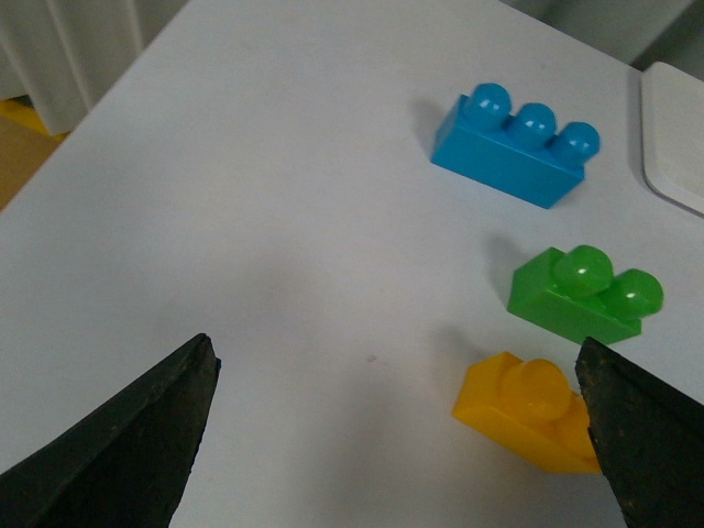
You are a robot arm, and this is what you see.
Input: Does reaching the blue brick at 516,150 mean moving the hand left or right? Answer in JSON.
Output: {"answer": "right"}
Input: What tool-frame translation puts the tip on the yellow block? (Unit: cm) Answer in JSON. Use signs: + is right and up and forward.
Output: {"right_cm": 6.5, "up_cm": -7.9, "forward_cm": 5.4}
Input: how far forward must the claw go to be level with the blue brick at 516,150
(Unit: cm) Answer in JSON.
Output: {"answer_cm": 19.7}
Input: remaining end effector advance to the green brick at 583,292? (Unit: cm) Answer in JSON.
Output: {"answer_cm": 11.6}
